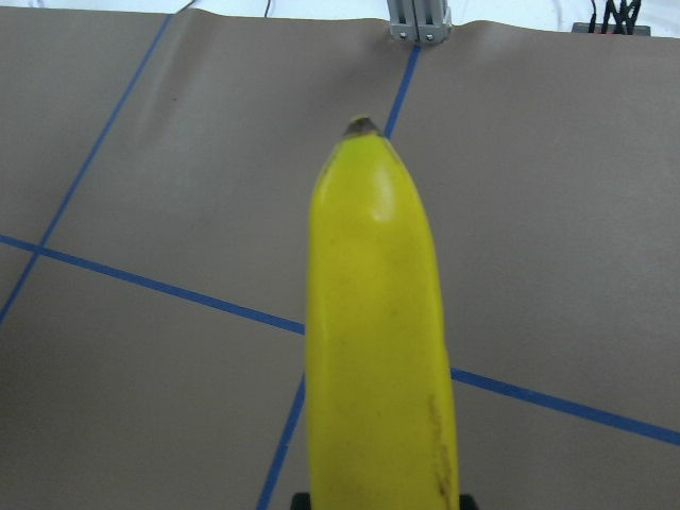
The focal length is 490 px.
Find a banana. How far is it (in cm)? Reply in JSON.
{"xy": [380, 420], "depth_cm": 12.2}
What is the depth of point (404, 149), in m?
0.551
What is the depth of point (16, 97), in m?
0.826
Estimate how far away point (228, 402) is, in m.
0.482
